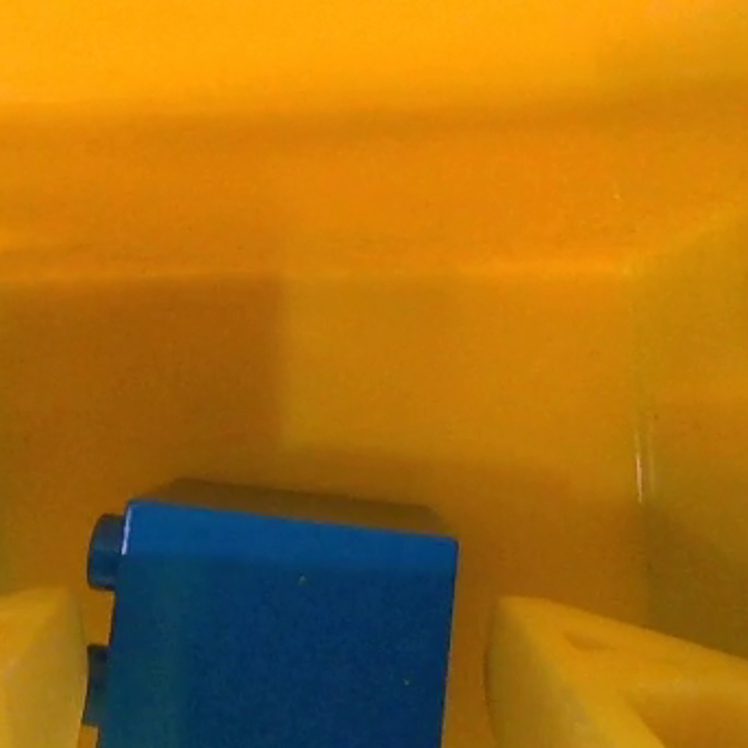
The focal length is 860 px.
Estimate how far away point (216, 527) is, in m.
0.091
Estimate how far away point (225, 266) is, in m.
0.126
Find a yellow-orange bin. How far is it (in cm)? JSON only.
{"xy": [281, 107], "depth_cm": 6.1}
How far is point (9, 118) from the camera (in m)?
0.062
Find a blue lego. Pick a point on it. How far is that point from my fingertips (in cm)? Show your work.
Where the fingertips would meet: at (285, 639), depth ≈ 9.3 cm
Blue lego: at (277, 668), depth ≈ 8.9 cm
Forward = object depth − fingertip depth = 8.9 − 9.3 = -0.4 cm
Right of the fingertips ≈ -0.1 cm
Down from the fingertips ≈ 0.1 cm
Total distance = √(forward² + right² + down²) = √((-0.4)² + (-0.1)² + 0.1²) = 0.4 cm
